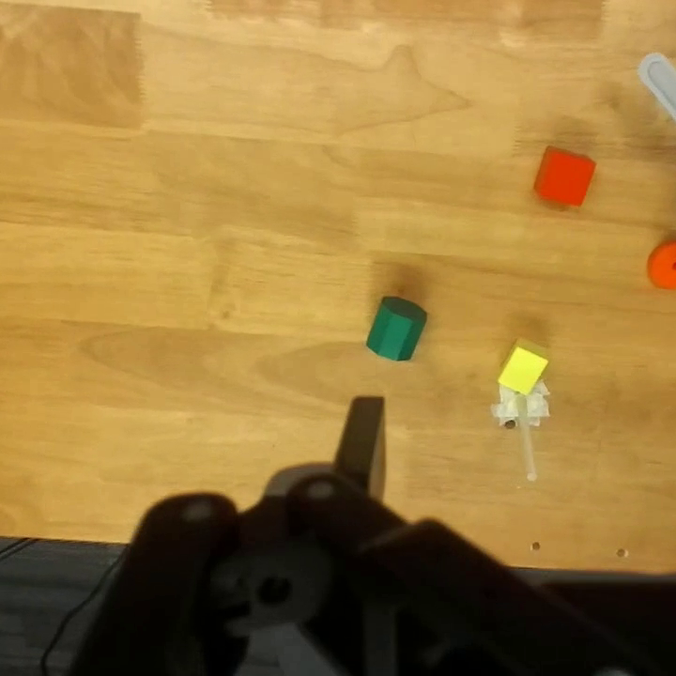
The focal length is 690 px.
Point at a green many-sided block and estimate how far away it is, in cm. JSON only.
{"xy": [396, 329], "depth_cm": 51.8}
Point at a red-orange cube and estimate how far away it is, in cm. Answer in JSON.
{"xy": [563, 176], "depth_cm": 48.4}
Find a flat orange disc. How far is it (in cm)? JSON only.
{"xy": [672, 266], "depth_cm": 53.0}
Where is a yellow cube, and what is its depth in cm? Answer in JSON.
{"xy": [523, 366], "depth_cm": 53.8}
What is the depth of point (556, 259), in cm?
53.8
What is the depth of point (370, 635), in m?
0.097
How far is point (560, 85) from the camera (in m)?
0.489
